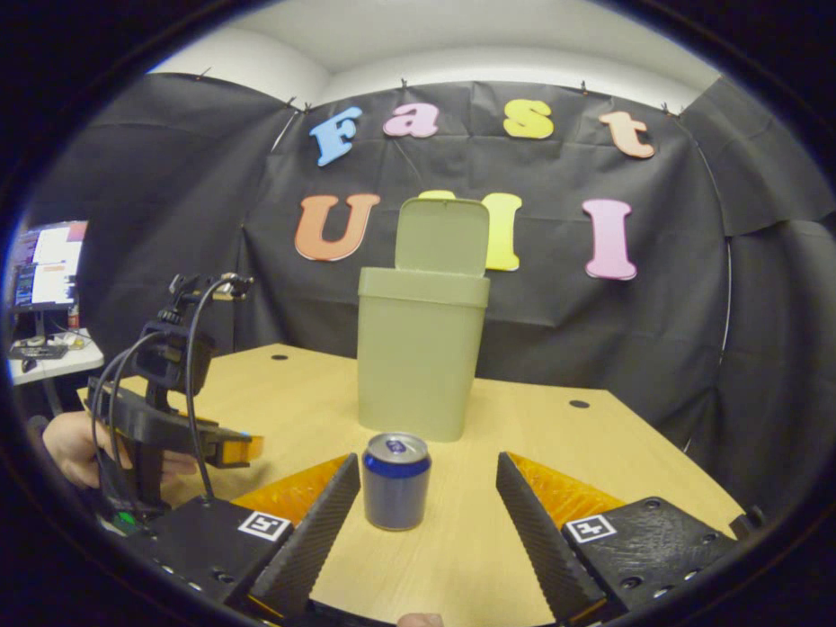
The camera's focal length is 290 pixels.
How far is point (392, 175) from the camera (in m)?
0.89
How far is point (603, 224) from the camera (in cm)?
70.8
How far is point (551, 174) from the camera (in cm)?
76.6
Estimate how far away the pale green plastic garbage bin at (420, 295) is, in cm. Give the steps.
Real size: about 18.3 cm
Edges: (359, 318), (482, 321)
Size in pixels = sqrt((482 - 359)^2 + (321 - 318)^2) = 123 px
Depth = focal length * real size / size in pixels = 290 * 18.3 / 123 = 43.1 cm
